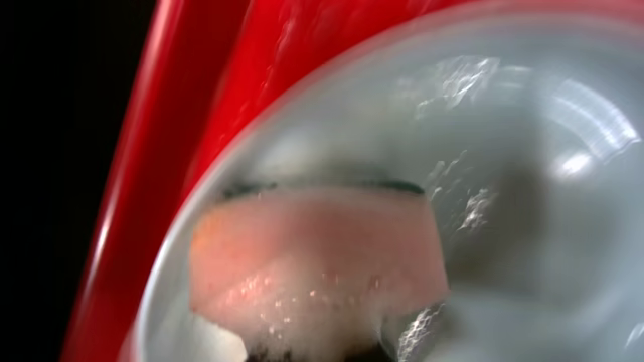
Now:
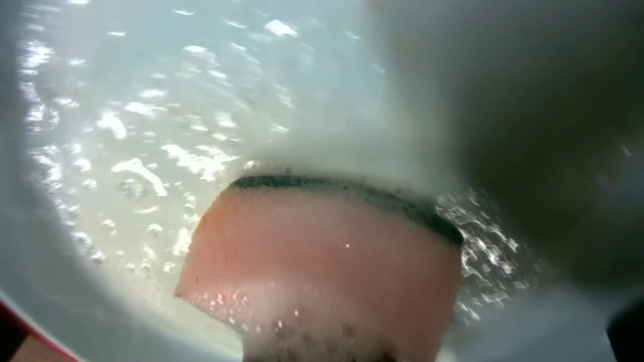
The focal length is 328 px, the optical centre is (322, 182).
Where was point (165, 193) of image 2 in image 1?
out of view
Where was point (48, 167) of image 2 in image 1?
out of view
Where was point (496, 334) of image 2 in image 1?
out of view
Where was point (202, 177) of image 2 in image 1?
out of view
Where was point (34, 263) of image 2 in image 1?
out of view
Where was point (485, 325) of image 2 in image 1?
out of view
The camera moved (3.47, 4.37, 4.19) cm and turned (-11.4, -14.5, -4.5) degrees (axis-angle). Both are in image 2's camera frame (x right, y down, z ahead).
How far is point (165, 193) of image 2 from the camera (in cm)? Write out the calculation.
Match in image 1: out of view, so can't triangulate
Estimated depth ≈ 8.5 cm
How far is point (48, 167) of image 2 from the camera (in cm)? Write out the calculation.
Match in image 1: out of view, so can't triangulate
Estimated depth ≈ 8.4 cm
